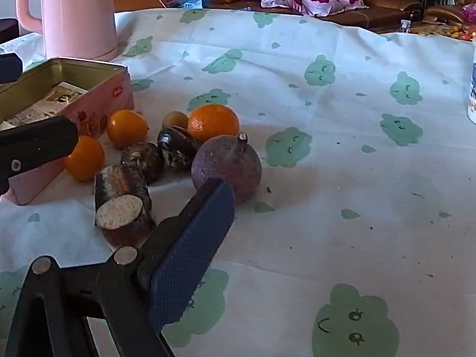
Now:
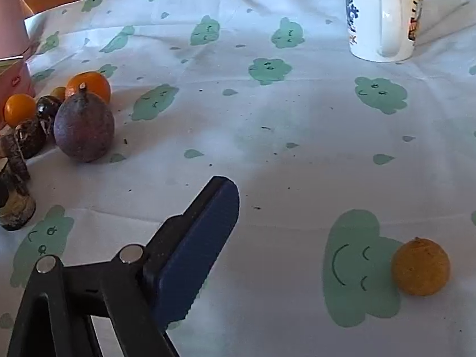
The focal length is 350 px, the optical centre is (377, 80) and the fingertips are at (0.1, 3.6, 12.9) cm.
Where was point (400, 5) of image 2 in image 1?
out of view
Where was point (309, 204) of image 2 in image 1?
[472, 273]
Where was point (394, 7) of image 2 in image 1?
out of view
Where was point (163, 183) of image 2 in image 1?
[327, 244]
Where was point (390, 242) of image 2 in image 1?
out of view
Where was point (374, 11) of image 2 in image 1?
out of view
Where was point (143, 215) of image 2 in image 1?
[313, 277]
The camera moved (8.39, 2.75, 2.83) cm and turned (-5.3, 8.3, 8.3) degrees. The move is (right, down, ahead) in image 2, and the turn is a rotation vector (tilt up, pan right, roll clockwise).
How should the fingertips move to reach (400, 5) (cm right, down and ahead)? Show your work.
In image 1: out of view, so can't triangulate
Depth ≈ 32.5 cm
Right of the camera ≈ 2.2 cm
Down from the camera ≈ -7.1 cm
Offset = (right, down, depth) - fingertips = (2.2, -7.1, 32.5) - (0.1, 3.6, 12.9) = (2.1, -10.7, 19.6) cm
Between the fingers? no
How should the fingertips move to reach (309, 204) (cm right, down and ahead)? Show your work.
In image 1: (472, 273)
Lens distortion: too large to triangulate
Depth ≈ 18.2 cm
Right of the camera ≈ -3.7 cm
Down from the camera ≈ 6.8 cm
Offset = (right, down, depth) - fingertips = (-3.7, 6.8, 18.2) - (0.1, 3.6, 12.9) = (-3.8, 3.2, 5.3) cm
Between the fingers? no
